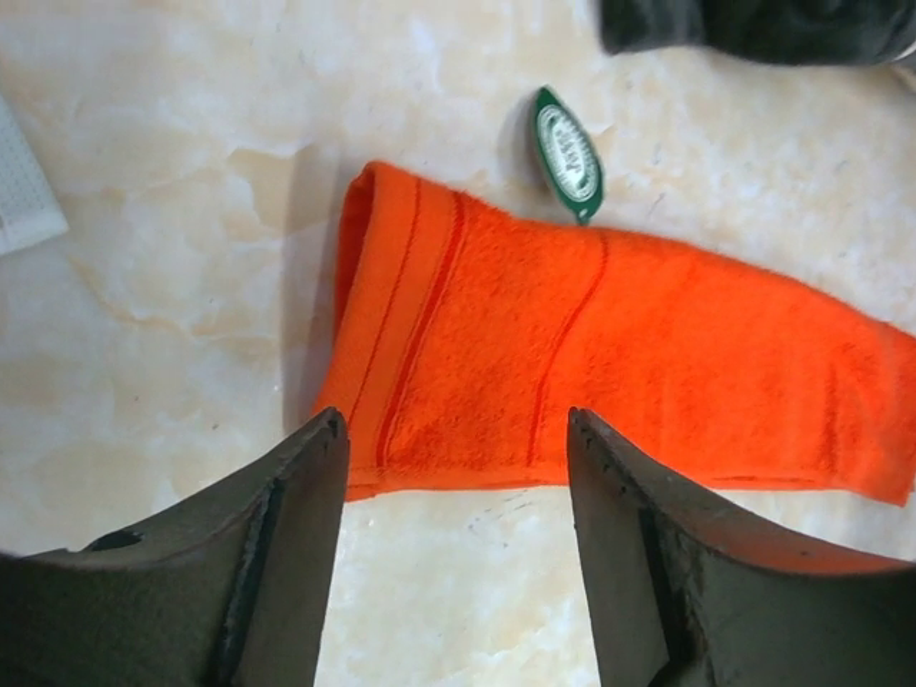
if the hand moves 10 centimeters straight ahead, does it still fall short of the orange-red towel located at x=515, y=318
no
Looking at the gripper, is the orange-red towel located at x=515, y=318 off to its left or its right?
right
